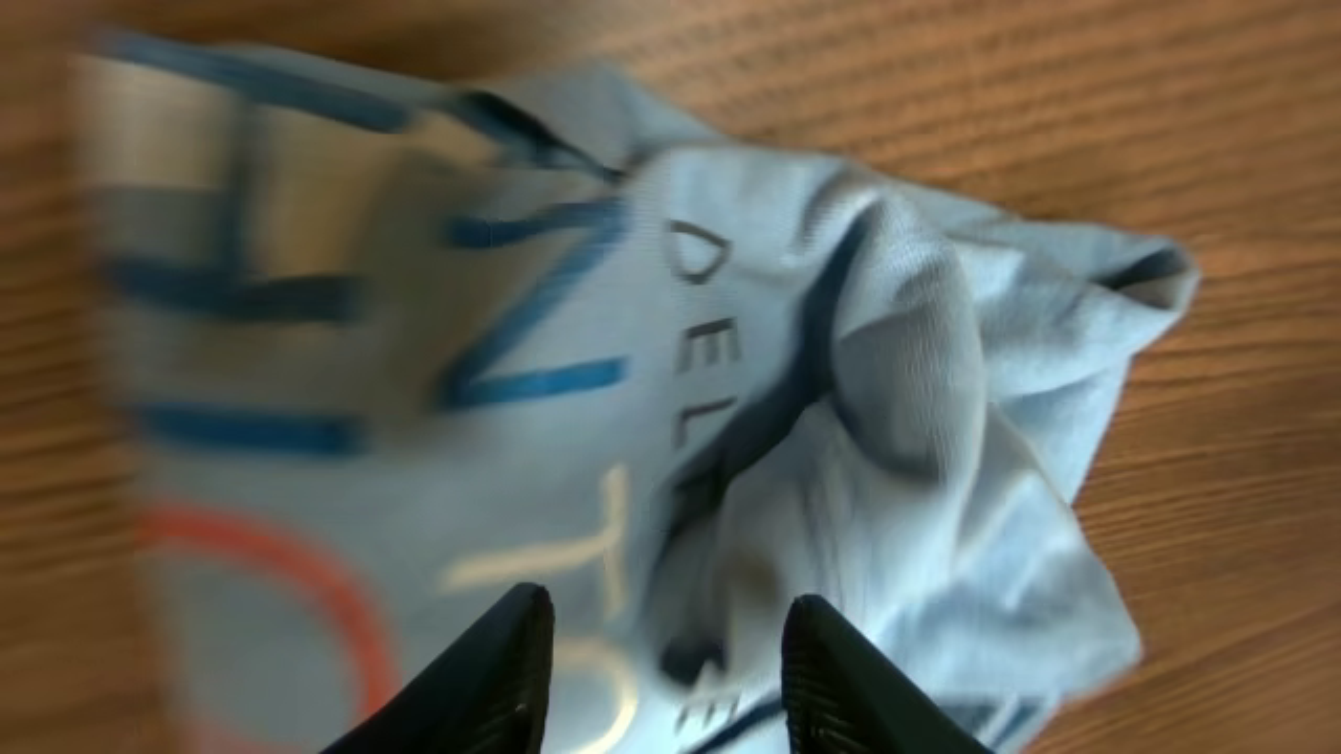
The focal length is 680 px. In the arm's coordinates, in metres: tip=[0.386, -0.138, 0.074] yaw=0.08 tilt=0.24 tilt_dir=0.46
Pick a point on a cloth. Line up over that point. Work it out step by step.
Cloth: pixel (677, 438)
Going straight down, the gripper lands at: (623, 483)
Offset right in the image ≈ 0.011 m
Offset up in the image ≈ 0.005 m
Image right, in the arm's axes = (cos(yaw), sin(yaw)) = (cos(0.08), sin(0.08)) = (0.997, 0.080)
Image up, in the arm's axes = (-sin(yaw), cos(yaw)) = (-0.080, 0.997)
Move = offset right · image right + offset up · image up = 0.011 · (0.997, 0.080) + 0.005 · (-0.080, 0.997) = (0.011, 0.006) m
Goal = tip + move = (0.386, -0.138) + (0.011, 0.006) = (0.397, -0.132) m
Length of the move = √(0.011² + 0.006²) = 0.013 m
Lined up already (within 0.02 m)? 0.013 < 0.02, so yes
